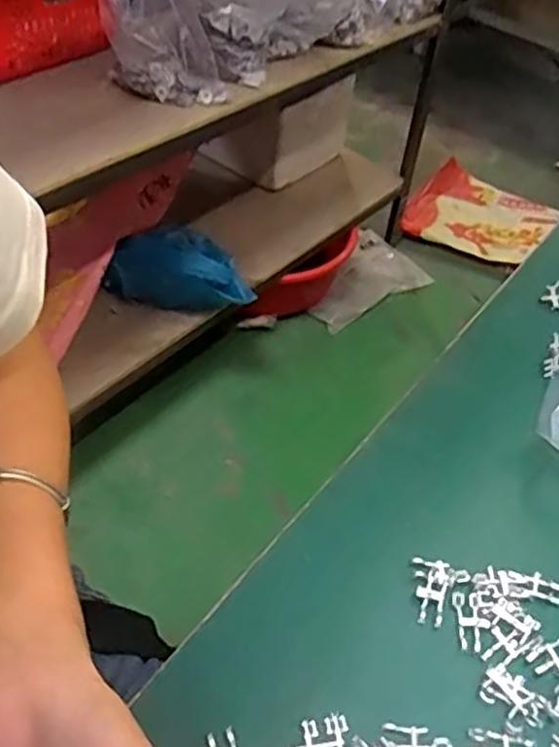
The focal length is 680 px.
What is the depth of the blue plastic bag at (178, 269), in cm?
128.8
